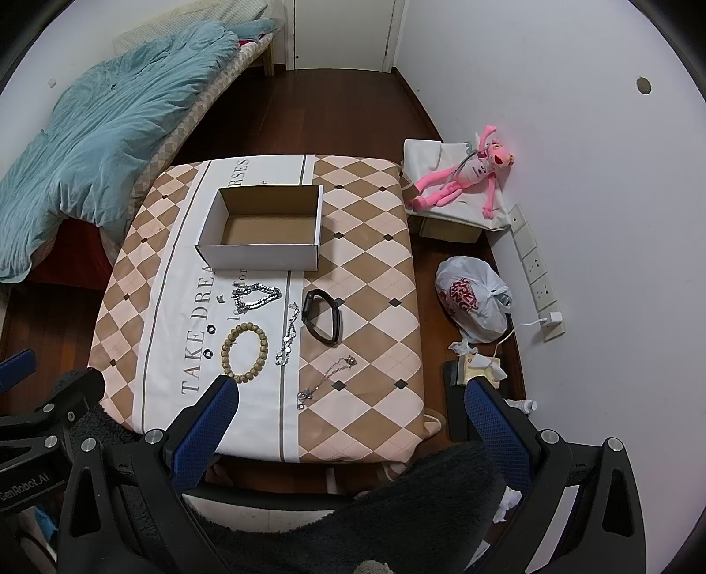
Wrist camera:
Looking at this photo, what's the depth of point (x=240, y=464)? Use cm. 63.4 cm
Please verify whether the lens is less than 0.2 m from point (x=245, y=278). No
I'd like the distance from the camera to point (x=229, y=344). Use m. 0.356 m
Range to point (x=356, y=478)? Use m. 0.647 m
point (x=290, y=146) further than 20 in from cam Yes
